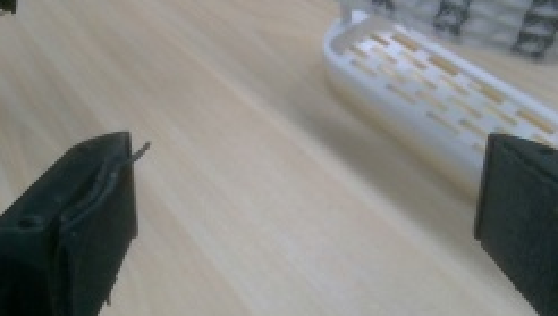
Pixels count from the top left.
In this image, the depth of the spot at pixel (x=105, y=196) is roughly 78 millimeters.
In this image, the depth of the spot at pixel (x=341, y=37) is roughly 316 millimeters.
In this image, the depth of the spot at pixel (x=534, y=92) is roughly 297 millimeters.
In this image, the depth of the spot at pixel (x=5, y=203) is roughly 289 millimeters.
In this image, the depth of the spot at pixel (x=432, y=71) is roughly 302 millimeters.
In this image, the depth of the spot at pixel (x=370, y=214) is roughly 258 millimeters.
